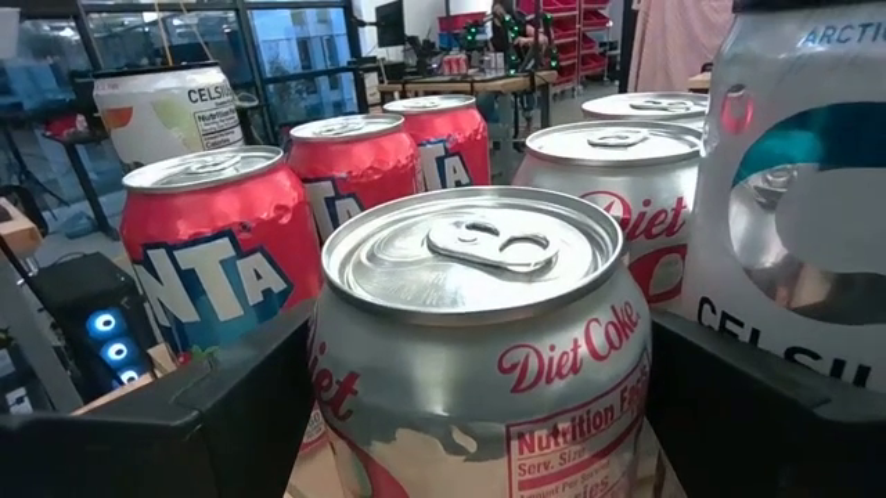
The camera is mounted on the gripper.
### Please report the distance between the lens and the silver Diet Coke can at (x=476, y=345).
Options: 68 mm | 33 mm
68 mm

